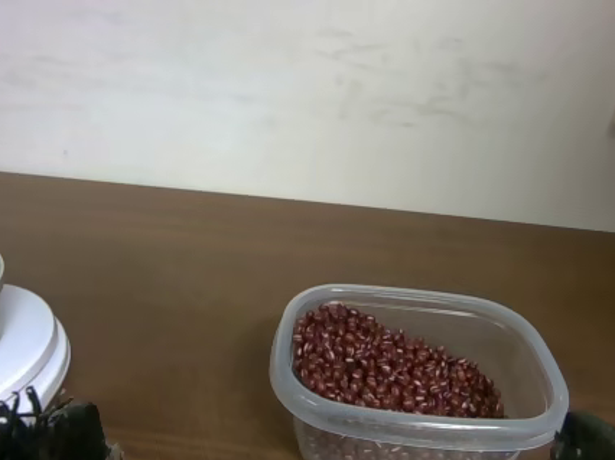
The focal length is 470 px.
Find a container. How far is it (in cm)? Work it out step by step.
Position in the image: (373, 446)
Opposite edges: (270, 376), (568, 401)
Apparent span = √((568 − 270)² + (401 − 376)²) = 299 px
True span ≈ 15.5 cm
Depth = focal length × true span / apparent span = 470 × 15.5 / 299 = 24.4 cm
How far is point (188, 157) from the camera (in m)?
0.608
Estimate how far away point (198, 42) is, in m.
0.540
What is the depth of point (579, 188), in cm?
61.4
